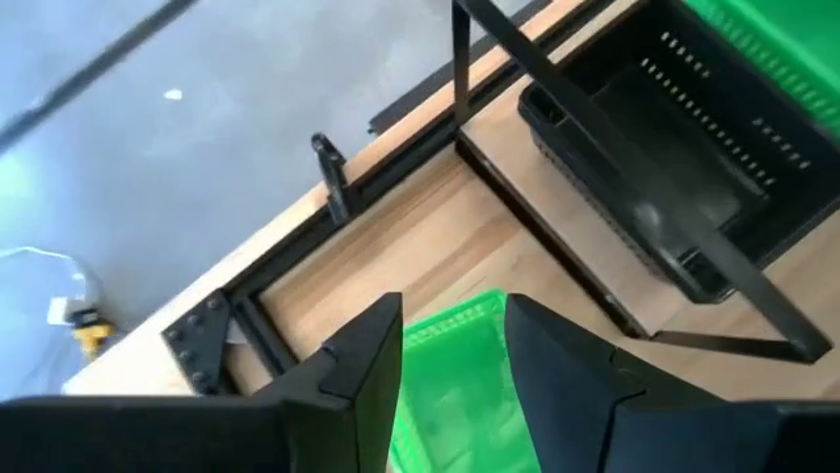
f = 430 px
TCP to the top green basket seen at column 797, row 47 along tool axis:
0.172 meters
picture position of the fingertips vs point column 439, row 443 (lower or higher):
Higher
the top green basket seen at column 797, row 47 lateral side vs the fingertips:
Right
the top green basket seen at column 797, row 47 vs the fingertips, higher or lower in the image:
Higher
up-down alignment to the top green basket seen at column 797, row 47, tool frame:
0.077 meters up
